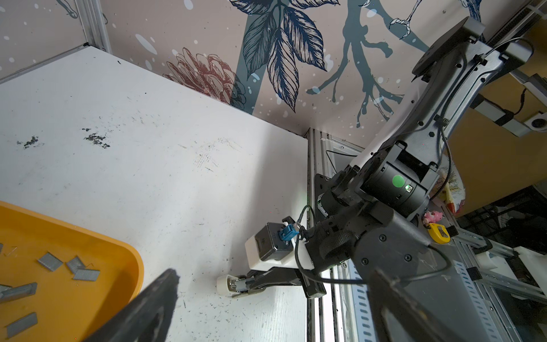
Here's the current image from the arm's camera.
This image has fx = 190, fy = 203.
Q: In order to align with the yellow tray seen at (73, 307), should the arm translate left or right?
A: left
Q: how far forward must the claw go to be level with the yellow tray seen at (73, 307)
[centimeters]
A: around 8.9cm
